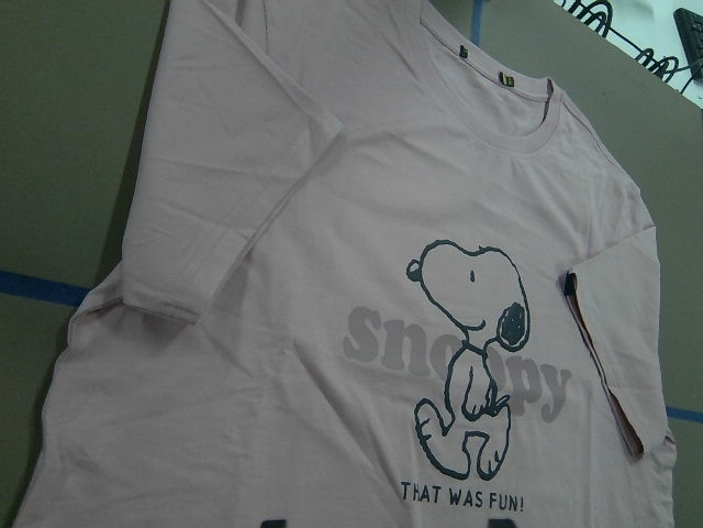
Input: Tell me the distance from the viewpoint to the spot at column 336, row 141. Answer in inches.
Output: The depth is 13.7 in.
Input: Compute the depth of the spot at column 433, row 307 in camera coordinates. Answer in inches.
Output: Its depth is about 14.1 in.
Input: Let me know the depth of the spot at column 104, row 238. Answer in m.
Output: Estimated at 0.260 m.
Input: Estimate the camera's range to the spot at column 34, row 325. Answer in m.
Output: I'd estimate 0.236 m.
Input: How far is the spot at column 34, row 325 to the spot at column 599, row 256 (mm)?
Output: approx 440 mm
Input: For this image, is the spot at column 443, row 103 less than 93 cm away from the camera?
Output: yes
